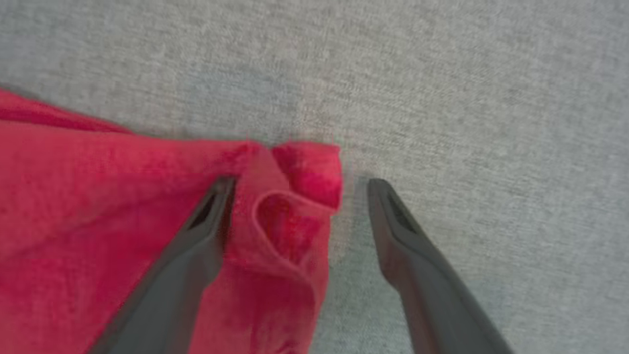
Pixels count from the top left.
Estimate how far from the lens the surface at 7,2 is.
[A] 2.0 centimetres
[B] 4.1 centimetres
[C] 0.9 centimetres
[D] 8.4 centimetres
[D] 8.4 centimetres
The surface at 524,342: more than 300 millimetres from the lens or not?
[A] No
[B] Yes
[A] No
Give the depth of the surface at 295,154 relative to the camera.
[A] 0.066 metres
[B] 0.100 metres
[B] 0.100 metres
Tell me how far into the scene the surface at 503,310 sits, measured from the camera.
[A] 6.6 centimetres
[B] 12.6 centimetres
[B] 12.6 centimetres
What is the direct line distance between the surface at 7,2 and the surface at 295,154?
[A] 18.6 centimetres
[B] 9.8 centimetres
[B] 9.8 centimetres
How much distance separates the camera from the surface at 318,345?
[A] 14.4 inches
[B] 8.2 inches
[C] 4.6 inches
[C] 4.6 inches
